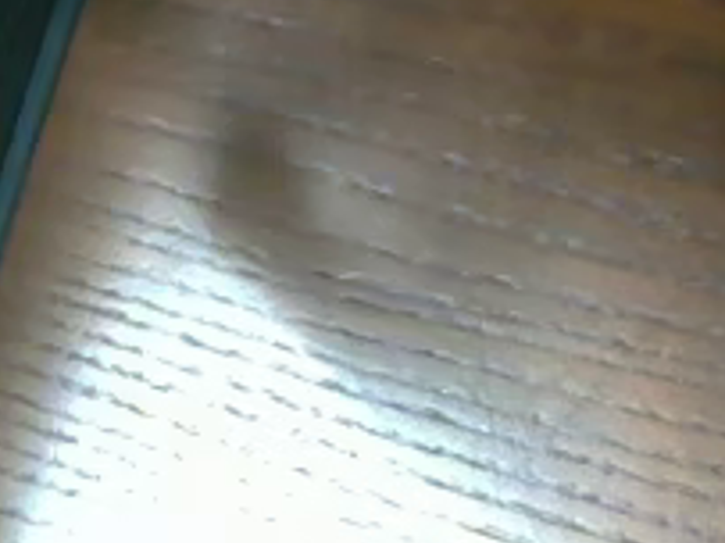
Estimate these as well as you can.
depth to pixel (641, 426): 14.0 cm
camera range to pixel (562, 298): 13.9 cm
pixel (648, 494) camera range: 14.1 cm
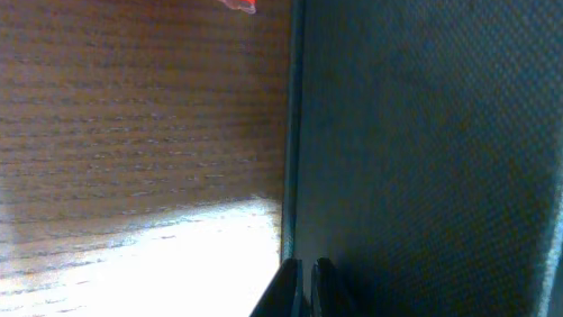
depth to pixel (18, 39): 8.5 cm
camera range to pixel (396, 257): 6.7 cm
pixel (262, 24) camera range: 10.2 cm
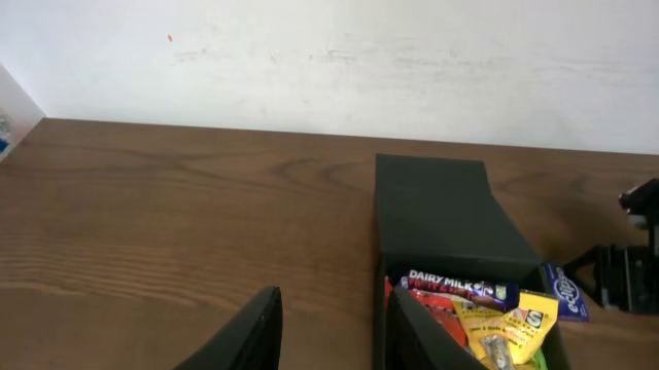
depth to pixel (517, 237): 45.4 cm
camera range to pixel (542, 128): 63.6 cm
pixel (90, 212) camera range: 55.0 cm
